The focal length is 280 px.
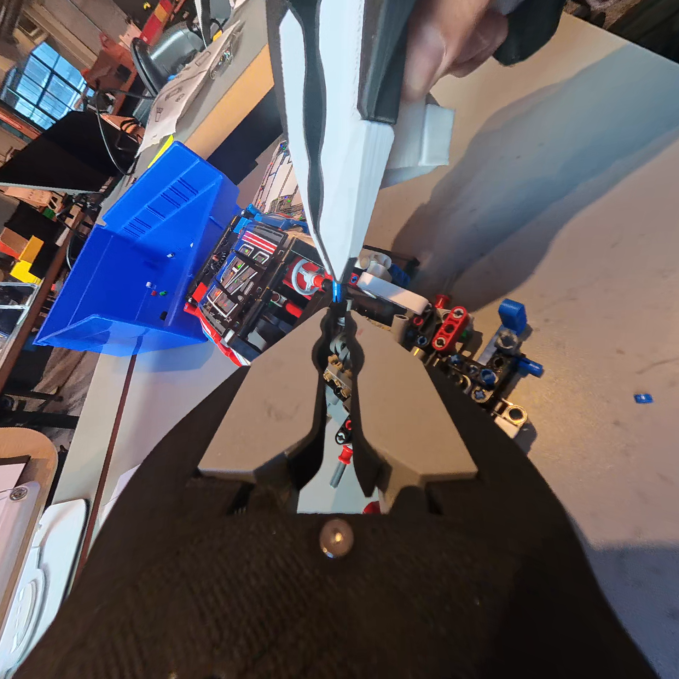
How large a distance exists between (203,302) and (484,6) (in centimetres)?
19.5

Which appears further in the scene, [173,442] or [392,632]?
[173,442]

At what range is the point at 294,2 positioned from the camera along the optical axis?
10.4cm

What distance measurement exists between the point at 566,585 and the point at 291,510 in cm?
6.7

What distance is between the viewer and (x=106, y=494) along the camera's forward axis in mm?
334

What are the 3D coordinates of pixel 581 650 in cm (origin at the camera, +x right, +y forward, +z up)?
(3.3, 3.9, -4.2)

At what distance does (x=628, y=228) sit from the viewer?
131 millimetres

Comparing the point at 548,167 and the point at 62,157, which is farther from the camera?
the point at 62,157

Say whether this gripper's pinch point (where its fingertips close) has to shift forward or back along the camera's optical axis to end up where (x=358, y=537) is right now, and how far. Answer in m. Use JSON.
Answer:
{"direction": "back", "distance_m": 0.102}

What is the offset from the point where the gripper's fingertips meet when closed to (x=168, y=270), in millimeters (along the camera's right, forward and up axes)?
(-291, 333, 102)

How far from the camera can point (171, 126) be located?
39.6 centimetres

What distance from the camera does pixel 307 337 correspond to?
0.109 m

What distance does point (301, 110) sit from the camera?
0.384 feet

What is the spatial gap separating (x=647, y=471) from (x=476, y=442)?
0.280 feet

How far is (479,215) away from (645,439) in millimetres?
138

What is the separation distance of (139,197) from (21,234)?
430.7cm

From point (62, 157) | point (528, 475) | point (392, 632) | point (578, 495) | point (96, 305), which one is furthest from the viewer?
point (62, 157)

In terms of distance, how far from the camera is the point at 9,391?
122.9 cm

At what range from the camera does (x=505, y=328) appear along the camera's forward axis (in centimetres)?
13.7

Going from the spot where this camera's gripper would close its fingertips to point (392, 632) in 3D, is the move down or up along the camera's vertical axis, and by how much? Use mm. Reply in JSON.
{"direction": "down", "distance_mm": 56}

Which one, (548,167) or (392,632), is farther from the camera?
(548,167)

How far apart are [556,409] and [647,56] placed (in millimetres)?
199

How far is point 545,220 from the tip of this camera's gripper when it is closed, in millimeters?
122

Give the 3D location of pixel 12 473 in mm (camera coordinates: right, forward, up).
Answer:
(-333, 290, -137)

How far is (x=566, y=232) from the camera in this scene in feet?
0.478

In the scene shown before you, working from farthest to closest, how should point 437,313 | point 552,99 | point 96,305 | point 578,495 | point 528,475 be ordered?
point 96,305
point 552,99
point 437,313
point 578,495
point 528,475

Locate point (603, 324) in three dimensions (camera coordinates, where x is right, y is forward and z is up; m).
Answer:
(0.115, 0.124, 0.007)
